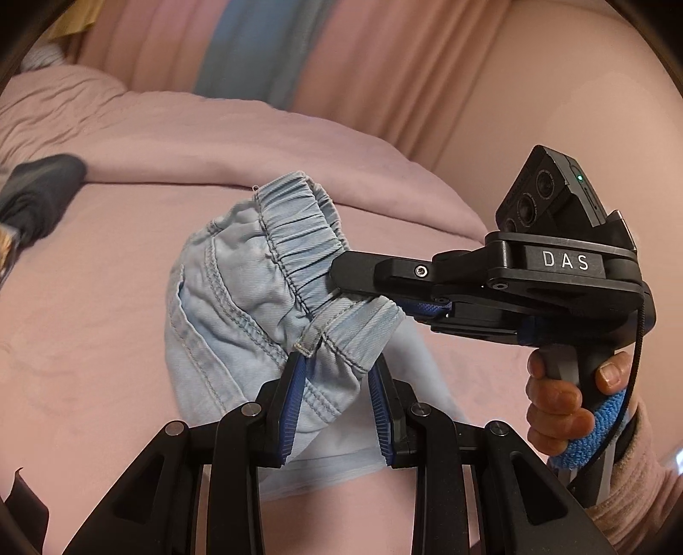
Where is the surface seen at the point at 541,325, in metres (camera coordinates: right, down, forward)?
(0.093, 0.017, 0.097)

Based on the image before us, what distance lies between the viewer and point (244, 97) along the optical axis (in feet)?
2.951

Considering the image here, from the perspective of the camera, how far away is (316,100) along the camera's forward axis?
1.027 m

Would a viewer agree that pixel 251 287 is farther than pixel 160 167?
No

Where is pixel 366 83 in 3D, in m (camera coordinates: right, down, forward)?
(0.120, -1.021, 1.016)

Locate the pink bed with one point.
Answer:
(106,341)

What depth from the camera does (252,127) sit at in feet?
2.008

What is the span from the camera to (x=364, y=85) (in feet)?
3.348

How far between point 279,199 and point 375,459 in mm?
214

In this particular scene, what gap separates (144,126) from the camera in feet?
1.415

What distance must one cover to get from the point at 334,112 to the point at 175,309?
129.8 centimetres

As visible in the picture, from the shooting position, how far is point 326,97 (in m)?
1.029

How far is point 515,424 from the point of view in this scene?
29.0 centimetres

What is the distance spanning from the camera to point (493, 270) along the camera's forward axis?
0.083 metres

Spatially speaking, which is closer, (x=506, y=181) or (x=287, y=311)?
(x=287, y=311)

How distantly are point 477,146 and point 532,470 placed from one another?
5.014 feet

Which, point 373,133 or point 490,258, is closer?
point 490,258
